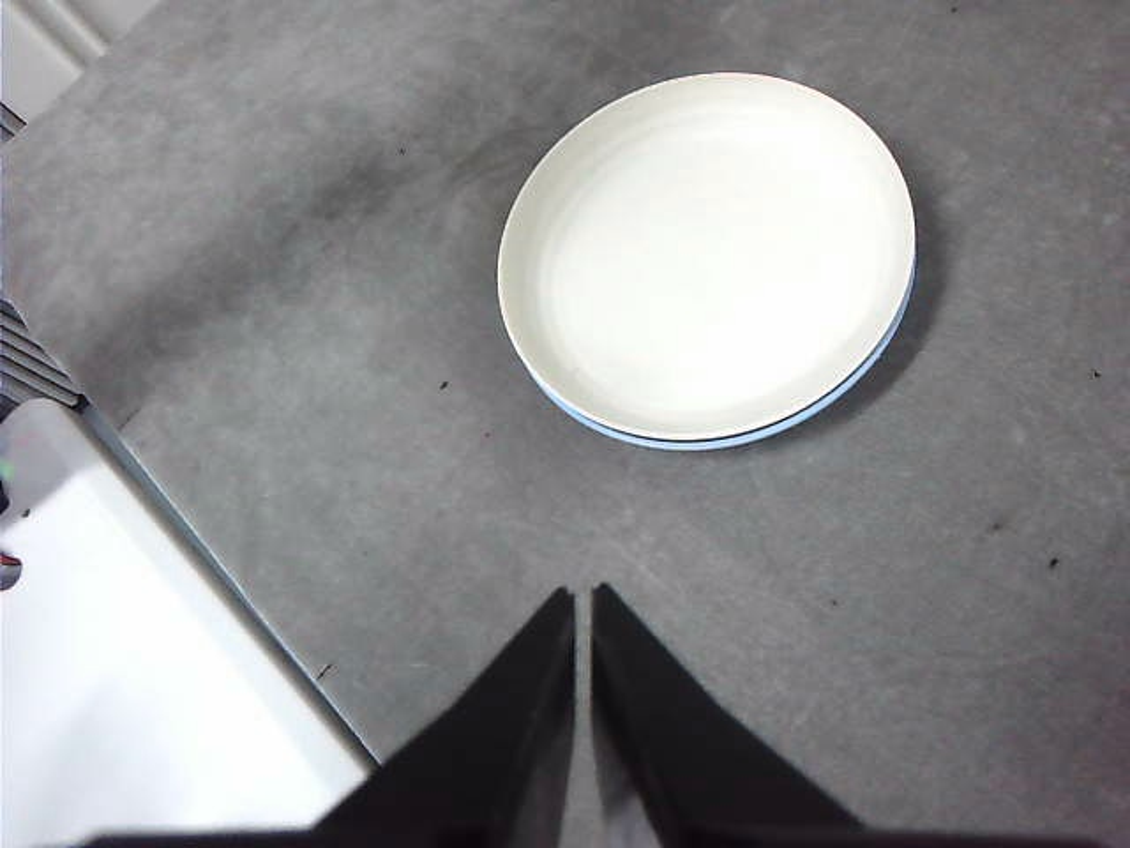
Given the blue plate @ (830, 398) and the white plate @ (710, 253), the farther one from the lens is the white plate.
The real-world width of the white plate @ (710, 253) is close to 20.4 centimeters.
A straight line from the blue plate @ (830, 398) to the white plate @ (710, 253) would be 10.8 centimeters long.
